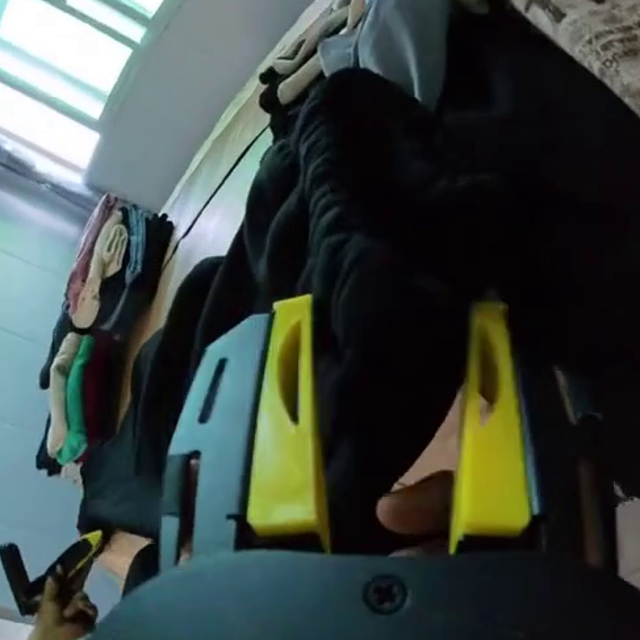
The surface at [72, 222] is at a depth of 2.7 meters.
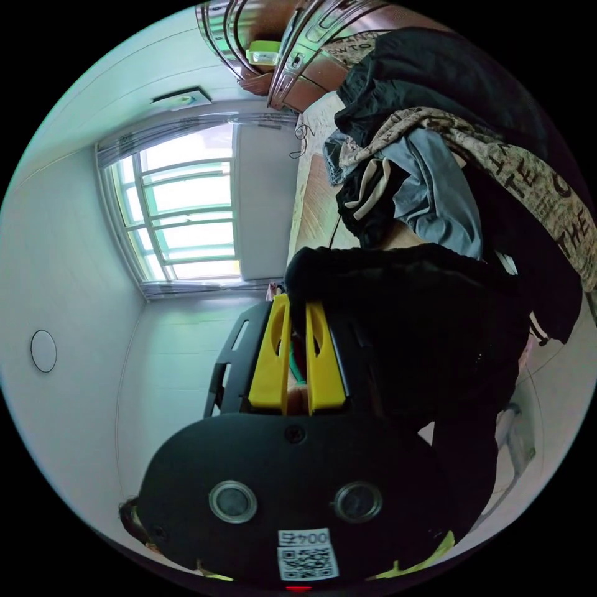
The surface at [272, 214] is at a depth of 2.3 meters.
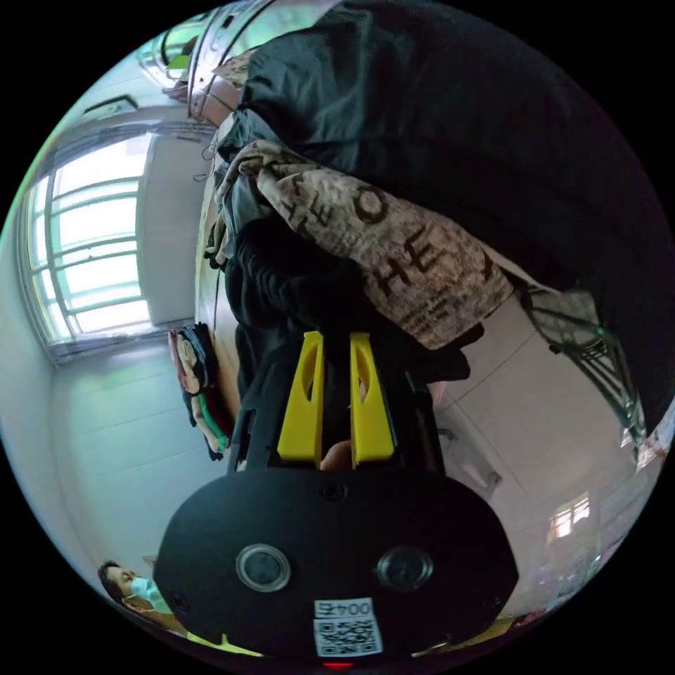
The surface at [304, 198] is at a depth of 0.2 meters.
